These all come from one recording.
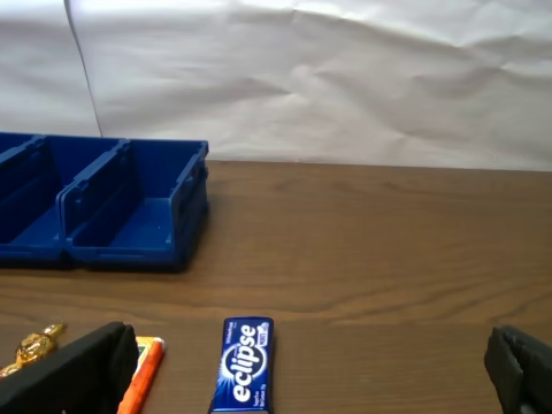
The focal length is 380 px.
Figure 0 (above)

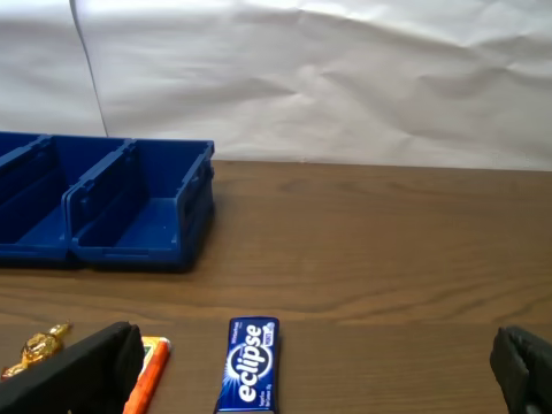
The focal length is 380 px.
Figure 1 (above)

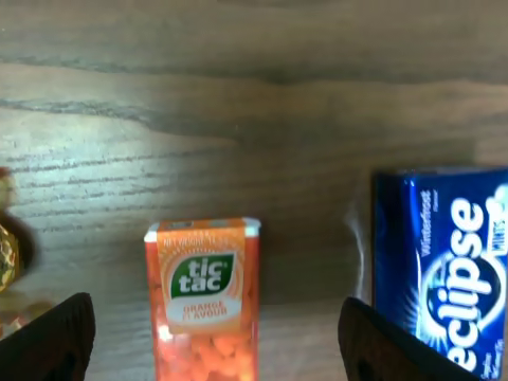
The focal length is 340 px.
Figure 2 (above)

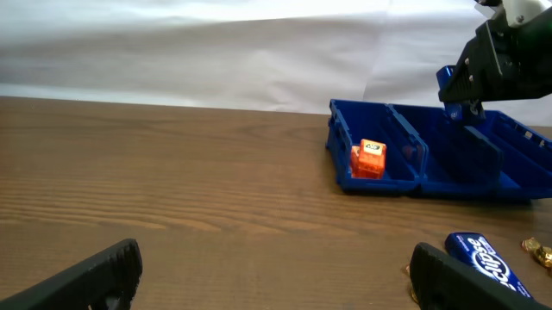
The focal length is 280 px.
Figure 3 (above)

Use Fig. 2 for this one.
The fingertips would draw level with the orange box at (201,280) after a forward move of 0.017 metres.
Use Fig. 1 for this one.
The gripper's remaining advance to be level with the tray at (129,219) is 0.304 metres.
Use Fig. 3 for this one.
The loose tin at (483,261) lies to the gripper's right.
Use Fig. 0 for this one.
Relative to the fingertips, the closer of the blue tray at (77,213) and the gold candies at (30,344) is the gold candies.
